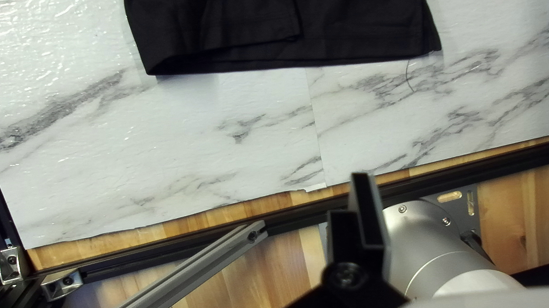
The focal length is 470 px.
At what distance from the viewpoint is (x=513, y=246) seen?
55.2 cm

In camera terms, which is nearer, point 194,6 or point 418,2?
point 194,6

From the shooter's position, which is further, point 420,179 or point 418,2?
point 420,179

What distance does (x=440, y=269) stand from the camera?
0.383m

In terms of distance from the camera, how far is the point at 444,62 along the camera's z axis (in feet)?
1.594

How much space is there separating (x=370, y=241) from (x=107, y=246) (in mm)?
433

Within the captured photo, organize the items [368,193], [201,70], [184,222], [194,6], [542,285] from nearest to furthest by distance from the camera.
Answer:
[368,193], [194,6], [201,70], [184,222], [542,285]

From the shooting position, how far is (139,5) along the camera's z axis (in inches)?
16.37

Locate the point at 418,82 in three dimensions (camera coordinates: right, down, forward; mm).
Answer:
(150, -75, 487)

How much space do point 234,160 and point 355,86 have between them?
0.144m

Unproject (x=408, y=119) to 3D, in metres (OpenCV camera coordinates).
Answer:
(0.143, -0.036, 0.495)

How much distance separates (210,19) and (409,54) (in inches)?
7.82

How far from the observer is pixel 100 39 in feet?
1.458

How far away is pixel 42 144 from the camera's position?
0.457 metres

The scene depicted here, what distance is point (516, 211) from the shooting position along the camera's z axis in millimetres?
541

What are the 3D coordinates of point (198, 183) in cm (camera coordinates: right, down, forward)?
(-7.6, 3.0, 48.3)

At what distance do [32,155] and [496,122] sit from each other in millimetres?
473

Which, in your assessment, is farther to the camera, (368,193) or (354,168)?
(354,168)

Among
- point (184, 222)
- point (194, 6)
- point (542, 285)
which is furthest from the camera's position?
point (542, 285)

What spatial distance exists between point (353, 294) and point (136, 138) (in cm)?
40.0

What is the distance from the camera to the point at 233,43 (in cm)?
44.9

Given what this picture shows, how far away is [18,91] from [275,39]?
236mm

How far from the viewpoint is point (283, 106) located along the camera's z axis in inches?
18.77
